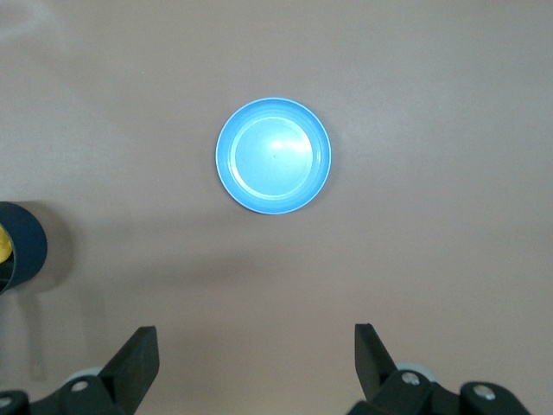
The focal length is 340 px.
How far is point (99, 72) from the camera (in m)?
0.581
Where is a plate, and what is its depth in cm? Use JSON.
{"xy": [273, 144], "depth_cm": 58.8}
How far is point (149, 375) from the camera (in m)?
0.139
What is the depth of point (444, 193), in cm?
59.5
